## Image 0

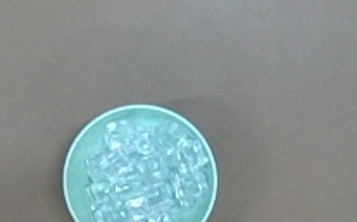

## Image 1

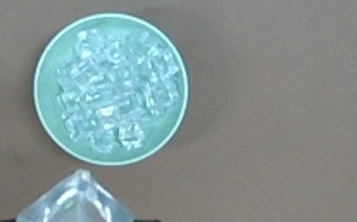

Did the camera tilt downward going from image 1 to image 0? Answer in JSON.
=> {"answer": "no"}
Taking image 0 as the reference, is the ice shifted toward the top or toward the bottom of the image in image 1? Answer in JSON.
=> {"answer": "toward the top"}
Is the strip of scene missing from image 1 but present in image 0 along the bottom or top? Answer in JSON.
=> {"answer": "top"}
